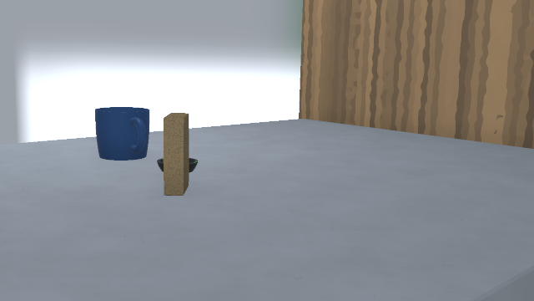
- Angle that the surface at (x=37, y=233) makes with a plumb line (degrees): 90
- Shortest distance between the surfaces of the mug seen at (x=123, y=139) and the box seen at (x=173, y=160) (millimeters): 129
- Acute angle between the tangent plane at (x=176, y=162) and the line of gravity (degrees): 0
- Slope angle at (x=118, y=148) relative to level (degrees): 83
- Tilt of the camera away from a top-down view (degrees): 81
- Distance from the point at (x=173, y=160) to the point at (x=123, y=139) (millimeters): 211
